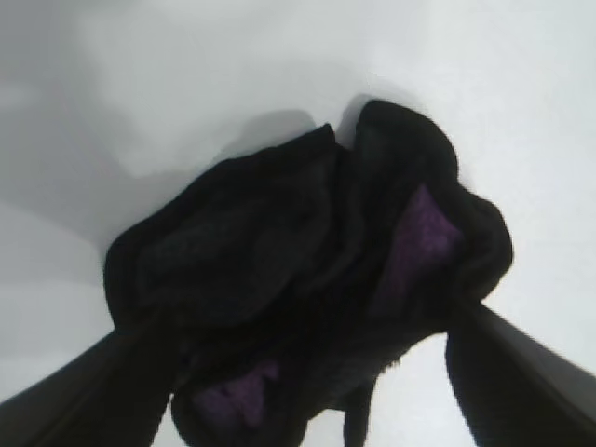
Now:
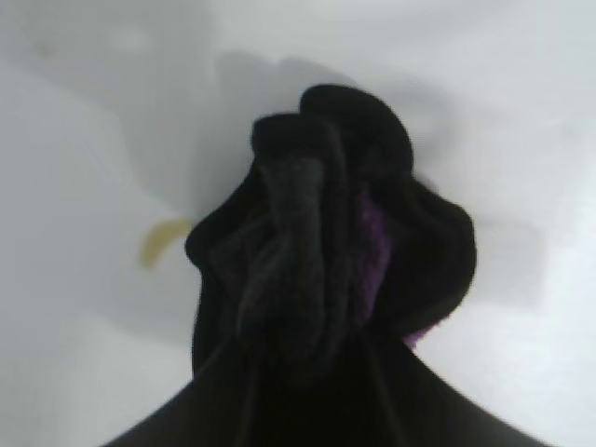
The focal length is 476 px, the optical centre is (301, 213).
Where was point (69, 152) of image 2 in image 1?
out of view
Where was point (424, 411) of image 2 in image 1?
on the gripper
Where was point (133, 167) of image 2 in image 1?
out of view
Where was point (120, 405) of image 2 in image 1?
out of view
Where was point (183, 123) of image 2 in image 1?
out of view
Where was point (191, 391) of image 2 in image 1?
on the gripper
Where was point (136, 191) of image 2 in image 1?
out of view
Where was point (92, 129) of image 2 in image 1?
out of view
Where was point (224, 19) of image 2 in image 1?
out of view
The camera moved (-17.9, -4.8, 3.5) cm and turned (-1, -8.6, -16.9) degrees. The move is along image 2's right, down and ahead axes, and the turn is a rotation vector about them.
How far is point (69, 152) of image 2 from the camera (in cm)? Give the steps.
Same point in image 1: out of view, so can't triangulate
Depth by eye ≈ 13.5 cm
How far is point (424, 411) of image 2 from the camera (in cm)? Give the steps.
Same point in image 1: it moves with the camera, so can't triangulate
Depth by eye ≈ 7.1 cm
